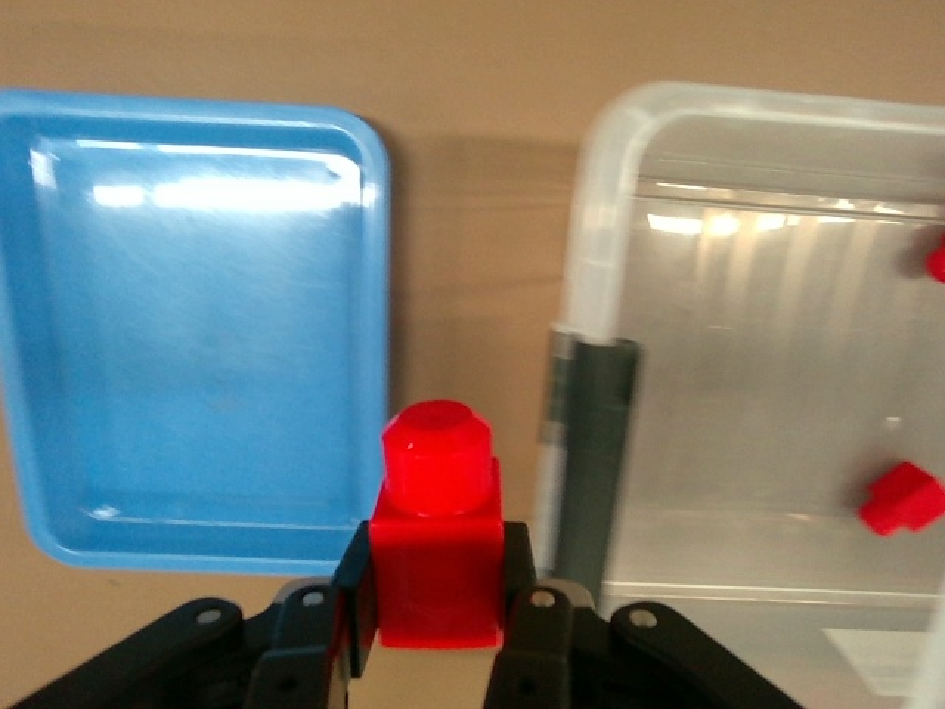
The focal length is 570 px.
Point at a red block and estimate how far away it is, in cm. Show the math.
Pixel: (437, 517)
Endpoints: (435, 401), (435, 649)
Size in the image = 649 − 401 = 248 px
Physical size ≈ 6.1 cm
Distance = focal length × physical size ÷ size in the image = 570 × 6.1 ÷ 248 = 14.0 cm
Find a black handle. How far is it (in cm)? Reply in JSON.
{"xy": [591, 443], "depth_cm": 25.5}
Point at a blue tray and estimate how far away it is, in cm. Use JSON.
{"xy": [191, 327], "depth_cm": 40.8}
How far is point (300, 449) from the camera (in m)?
0.44
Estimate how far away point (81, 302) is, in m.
0.40
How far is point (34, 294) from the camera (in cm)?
39.0
